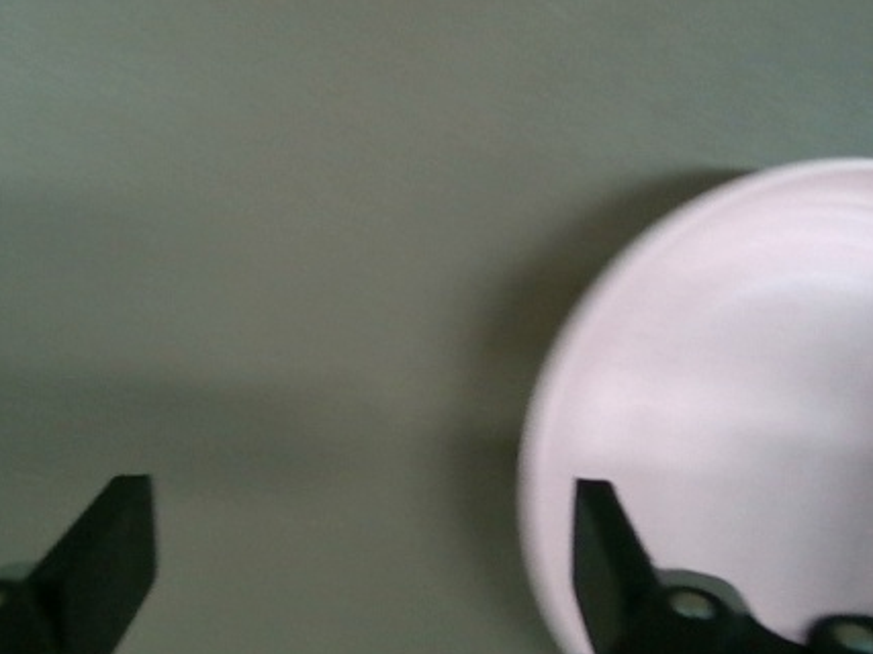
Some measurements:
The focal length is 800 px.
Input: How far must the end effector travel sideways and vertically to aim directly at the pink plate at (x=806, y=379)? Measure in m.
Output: right: 0.139m, up: 0.007m
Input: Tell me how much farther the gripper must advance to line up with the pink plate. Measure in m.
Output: 0.094m
